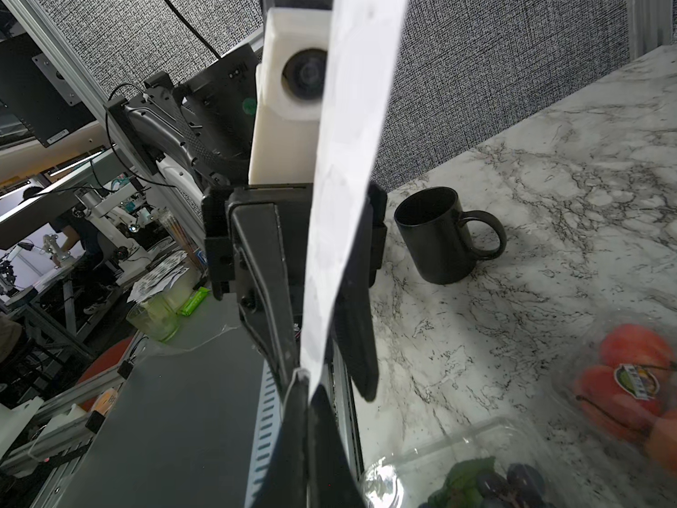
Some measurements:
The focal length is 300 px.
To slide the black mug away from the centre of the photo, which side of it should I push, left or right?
left

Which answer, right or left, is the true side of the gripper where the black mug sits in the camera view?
right

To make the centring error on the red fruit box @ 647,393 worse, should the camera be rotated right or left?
left

